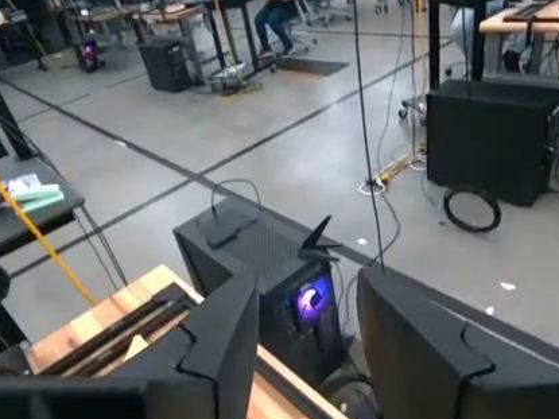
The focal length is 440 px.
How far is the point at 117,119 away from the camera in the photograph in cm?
514.1

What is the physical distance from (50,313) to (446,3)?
2.856m

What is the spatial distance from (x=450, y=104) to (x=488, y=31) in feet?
1.430

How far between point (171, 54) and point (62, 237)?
328.4 centimetres

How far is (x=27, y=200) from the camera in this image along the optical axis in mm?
1154

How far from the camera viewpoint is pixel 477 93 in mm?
2300

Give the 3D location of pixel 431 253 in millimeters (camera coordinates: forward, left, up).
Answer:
(2232, -770, -225)

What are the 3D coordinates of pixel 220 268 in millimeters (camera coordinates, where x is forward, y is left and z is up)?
(1364, 185, -185)

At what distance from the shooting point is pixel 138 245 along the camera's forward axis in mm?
2843

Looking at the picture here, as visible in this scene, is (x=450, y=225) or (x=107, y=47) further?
(x=107, y=47)

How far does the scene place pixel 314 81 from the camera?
5.020 meters

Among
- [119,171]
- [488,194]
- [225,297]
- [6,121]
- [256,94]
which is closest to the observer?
[225,297]

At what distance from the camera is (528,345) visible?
1.707 metres

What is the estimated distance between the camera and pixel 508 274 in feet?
6.652

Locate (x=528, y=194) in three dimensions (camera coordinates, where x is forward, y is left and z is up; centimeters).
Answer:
(232.7, -131.5, 7.8)

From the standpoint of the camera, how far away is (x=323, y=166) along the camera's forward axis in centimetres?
328.6

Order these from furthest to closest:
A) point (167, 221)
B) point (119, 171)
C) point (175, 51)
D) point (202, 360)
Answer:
point (175, 51), point (119, 171), point (167, 221), point (202, 360)

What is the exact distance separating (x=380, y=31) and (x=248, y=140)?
288.8 cm

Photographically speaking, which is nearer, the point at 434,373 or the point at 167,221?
the point at 434,373

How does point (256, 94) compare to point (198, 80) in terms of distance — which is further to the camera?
point (198, 80)

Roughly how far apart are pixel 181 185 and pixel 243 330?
3460 millimetres

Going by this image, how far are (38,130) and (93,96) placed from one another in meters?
1.016

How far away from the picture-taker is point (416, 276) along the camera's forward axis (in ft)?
6.932
